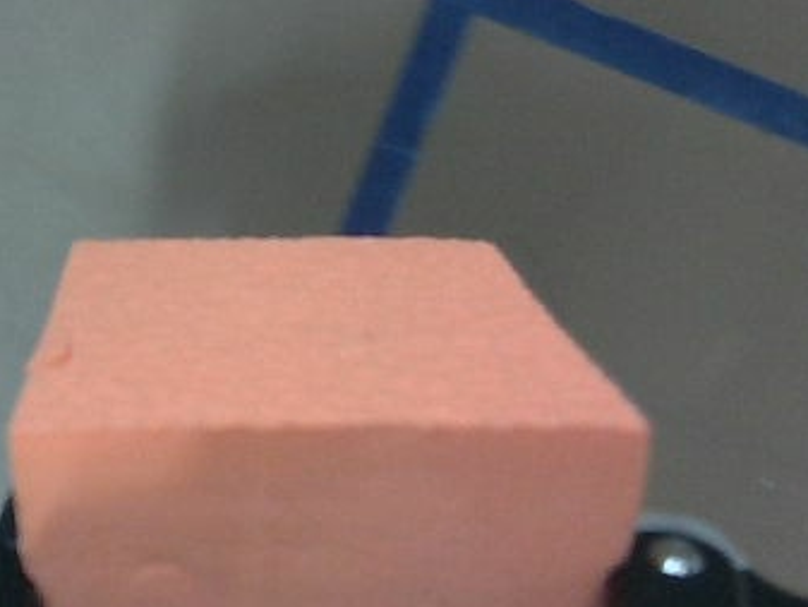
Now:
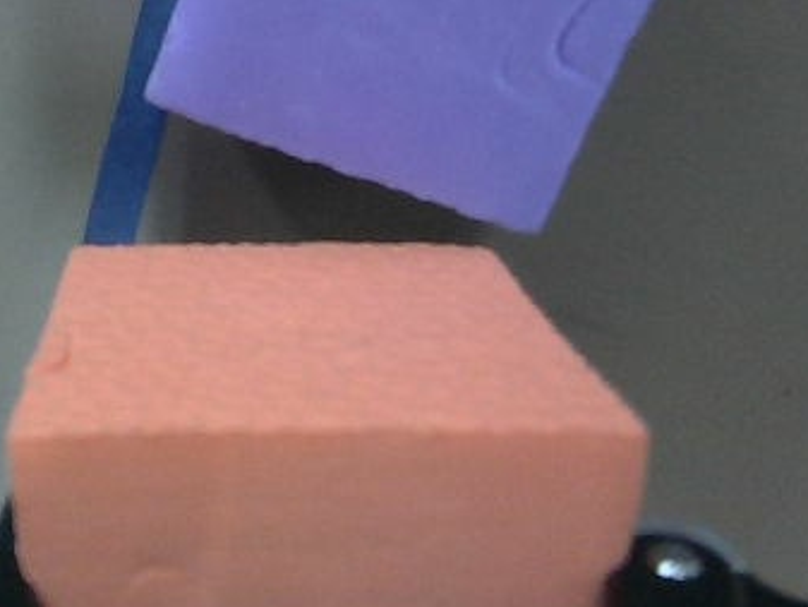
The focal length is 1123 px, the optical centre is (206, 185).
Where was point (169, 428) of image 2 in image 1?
moved
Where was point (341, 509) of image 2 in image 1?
moved
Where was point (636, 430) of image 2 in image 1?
moved
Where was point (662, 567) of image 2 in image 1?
on the gripper
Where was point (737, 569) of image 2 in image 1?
on the gripper
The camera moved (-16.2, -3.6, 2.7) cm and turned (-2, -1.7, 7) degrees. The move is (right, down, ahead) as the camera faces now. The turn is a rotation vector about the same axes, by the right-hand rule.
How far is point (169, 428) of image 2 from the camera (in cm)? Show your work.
Match in image 1: it moved, so can't triangulate
Depth by eye ≈ 10.2 cm
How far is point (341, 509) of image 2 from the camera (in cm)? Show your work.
Match in image 1: it moved, so can't triangulate
Depth by eye ≈ 10.4 cm
